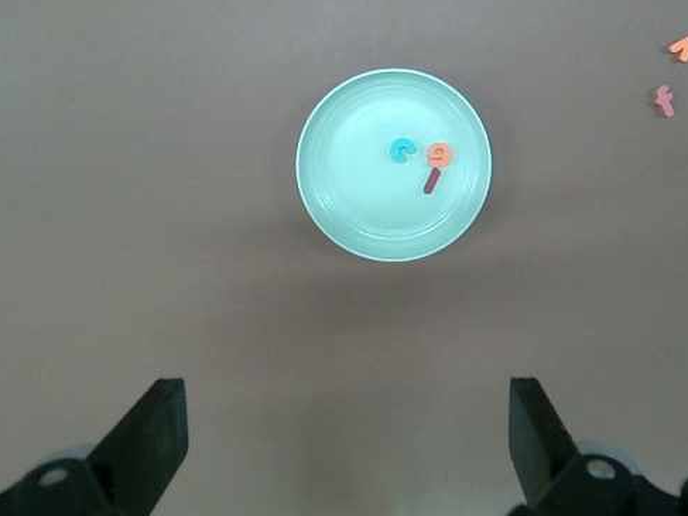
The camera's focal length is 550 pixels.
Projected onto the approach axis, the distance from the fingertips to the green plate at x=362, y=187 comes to 41 cm.
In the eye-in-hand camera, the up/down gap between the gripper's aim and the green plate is 2 cm up.
